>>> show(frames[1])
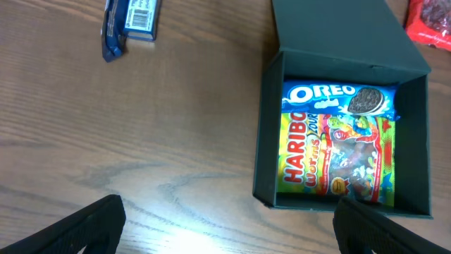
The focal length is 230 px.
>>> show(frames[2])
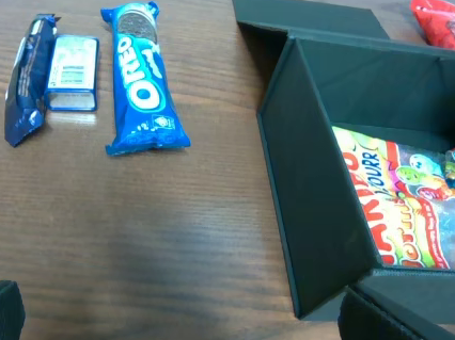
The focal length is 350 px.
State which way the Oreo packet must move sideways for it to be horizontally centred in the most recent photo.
right
